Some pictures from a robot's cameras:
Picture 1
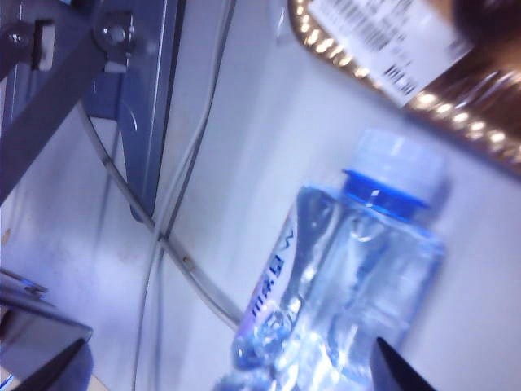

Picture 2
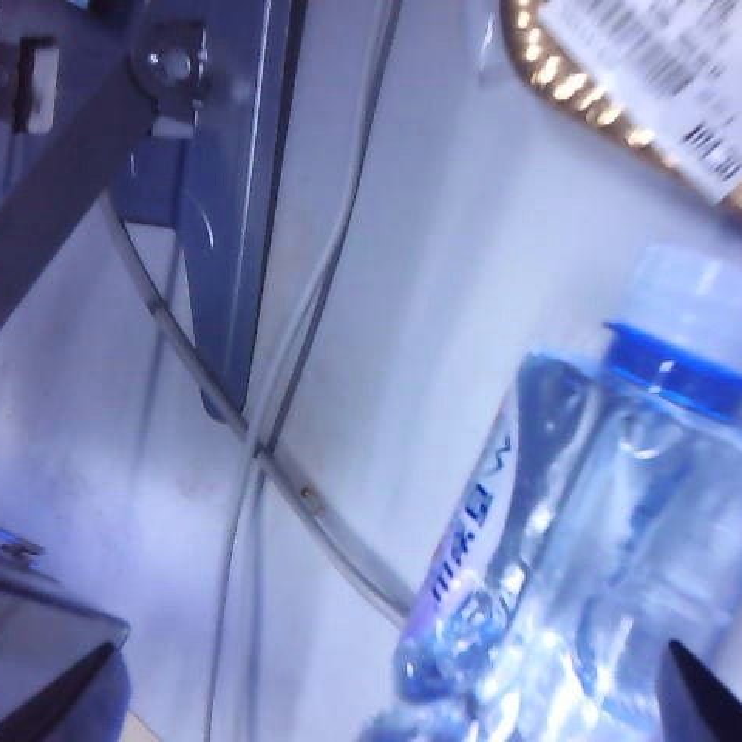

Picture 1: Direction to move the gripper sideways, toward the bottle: right.
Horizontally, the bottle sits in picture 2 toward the right.
